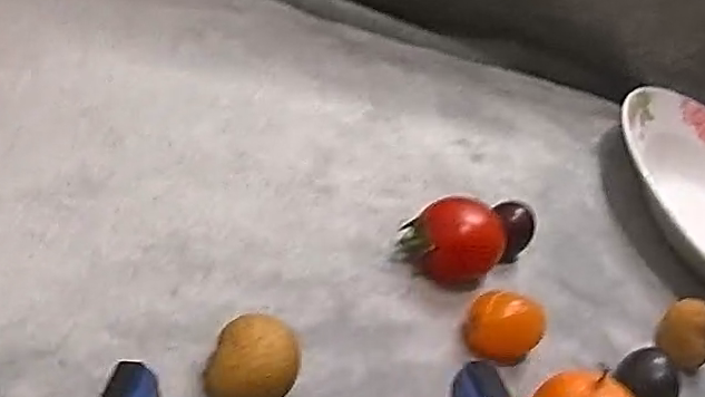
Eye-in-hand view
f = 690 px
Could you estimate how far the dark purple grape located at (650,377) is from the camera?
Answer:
22.5 cm
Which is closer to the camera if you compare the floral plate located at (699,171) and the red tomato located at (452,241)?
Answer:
the red tomato
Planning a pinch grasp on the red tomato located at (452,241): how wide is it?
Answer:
3.2 cm
